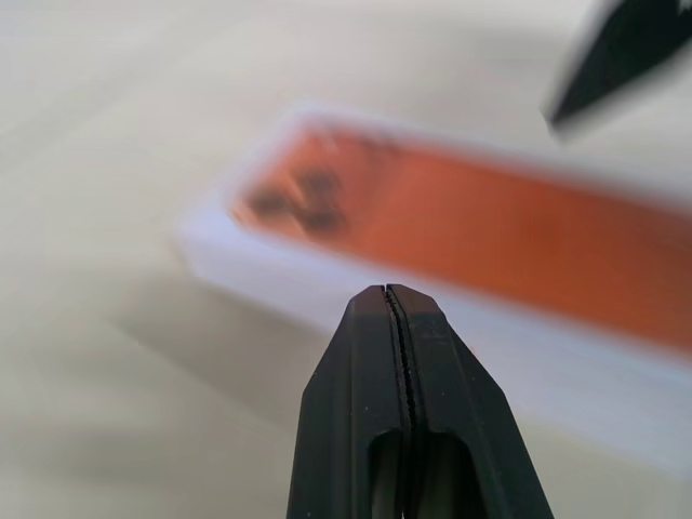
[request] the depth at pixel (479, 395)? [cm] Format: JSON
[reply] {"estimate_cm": 6.4}
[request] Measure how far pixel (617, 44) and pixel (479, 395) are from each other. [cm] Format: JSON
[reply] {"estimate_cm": 13.7}
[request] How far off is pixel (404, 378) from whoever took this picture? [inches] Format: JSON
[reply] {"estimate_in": 2.6}
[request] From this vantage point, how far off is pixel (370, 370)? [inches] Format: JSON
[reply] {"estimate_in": 2.6}
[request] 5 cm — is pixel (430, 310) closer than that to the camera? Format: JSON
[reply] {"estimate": false}
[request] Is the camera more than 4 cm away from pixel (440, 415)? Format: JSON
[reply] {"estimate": true}
